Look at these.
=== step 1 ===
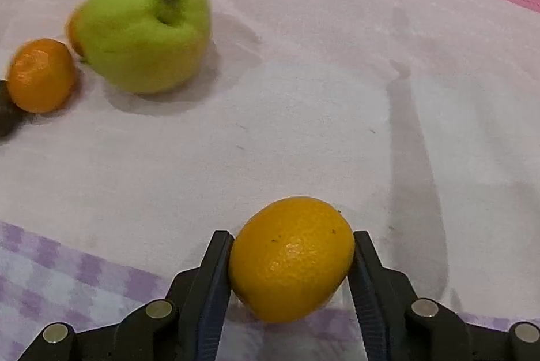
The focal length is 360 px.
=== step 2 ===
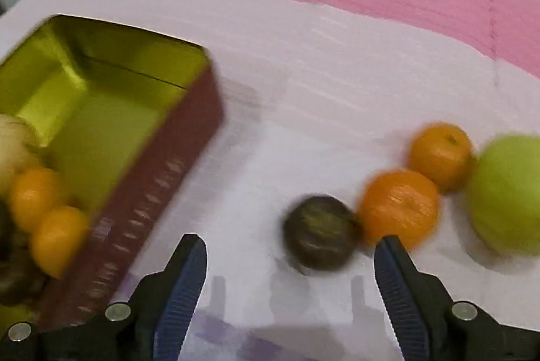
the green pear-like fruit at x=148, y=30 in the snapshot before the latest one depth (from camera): 126 mm
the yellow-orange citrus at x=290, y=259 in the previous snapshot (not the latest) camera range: 94 mm
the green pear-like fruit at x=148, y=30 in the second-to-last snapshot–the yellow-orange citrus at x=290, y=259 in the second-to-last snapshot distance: 99 mm
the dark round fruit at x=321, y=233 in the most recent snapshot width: 35 mm
